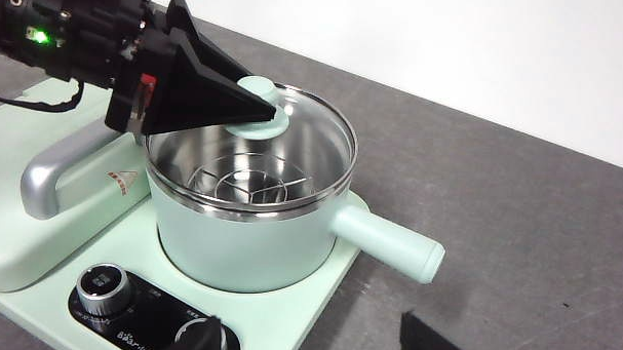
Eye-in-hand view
> To center the gripper on the steamer at [251, 237], go left or right?
From what I can see, left.
> Along the gripper's forward direction, how far do the fingertips have left to the steamer at [251, 237] in mm?
180 mm in the pointing direction.
> Looking at the gripper, is the bare steel rack at [241, 186] off to its left or its right?
I'd say left.
> Report the distance the bare steel rack at [241, 186] lies ahead of the fingertips along the gripper's heading. Give it in mm.
Approx. 269 mm.
